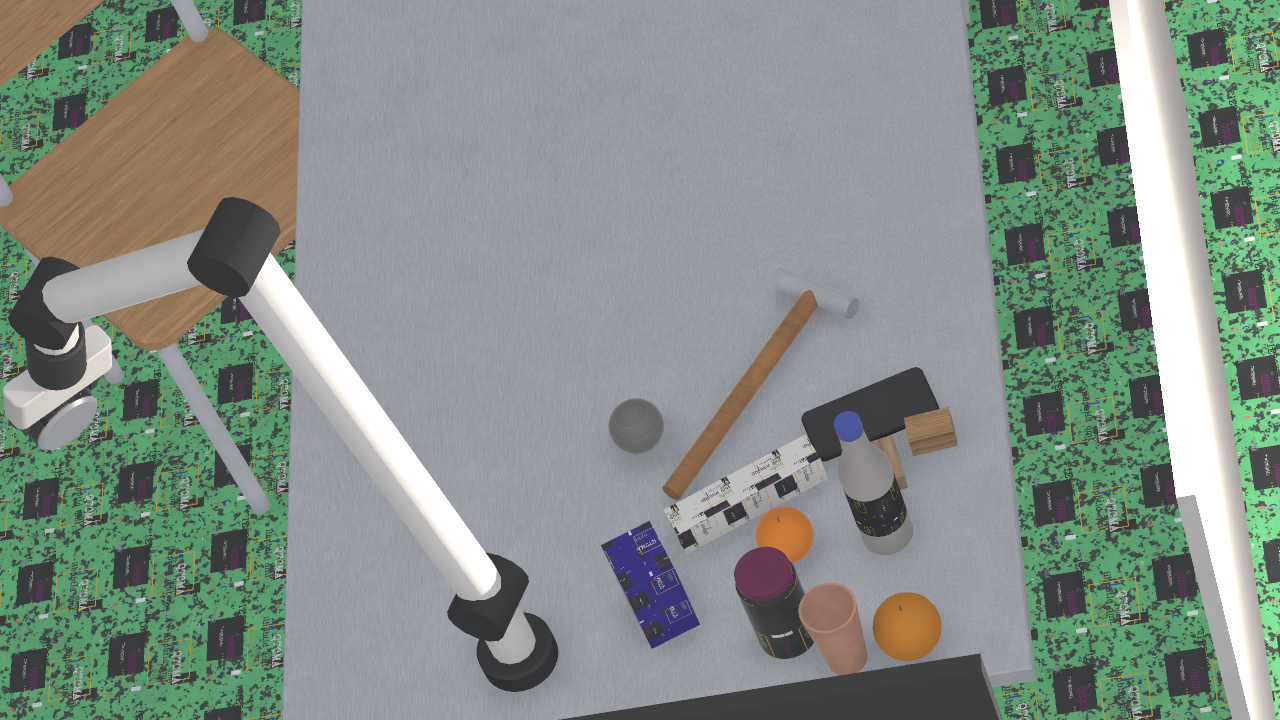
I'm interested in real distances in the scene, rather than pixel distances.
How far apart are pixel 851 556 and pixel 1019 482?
105.4 centimetres

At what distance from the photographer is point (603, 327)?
186.67 inches

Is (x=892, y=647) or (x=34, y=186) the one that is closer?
(x=892, y=647)

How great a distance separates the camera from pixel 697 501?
450.1 cm

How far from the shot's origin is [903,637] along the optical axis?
14.136ft

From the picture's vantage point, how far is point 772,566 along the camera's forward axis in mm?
4307

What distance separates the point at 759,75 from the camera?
491.1 centimetres

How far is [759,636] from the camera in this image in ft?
14.358

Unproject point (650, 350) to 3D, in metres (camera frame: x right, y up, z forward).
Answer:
(0.013, 0.012, 4.703)

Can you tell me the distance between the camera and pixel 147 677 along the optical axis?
18.550 feet

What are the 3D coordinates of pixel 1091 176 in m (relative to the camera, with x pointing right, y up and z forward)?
(0.670, 0.272, 5.750)

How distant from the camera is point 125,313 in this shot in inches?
214.63

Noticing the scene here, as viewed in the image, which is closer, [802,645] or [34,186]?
[802,645]

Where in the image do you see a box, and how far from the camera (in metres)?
(650, 584), 4.364 metres

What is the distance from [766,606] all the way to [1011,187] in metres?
1.618

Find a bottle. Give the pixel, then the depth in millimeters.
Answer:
[871,489], 4341 millimeters

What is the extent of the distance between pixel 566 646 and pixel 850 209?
67.4 centimetres

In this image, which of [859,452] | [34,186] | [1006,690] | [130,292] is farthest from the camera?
[34,186]

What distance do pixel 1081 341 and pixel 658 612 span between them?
1.364m
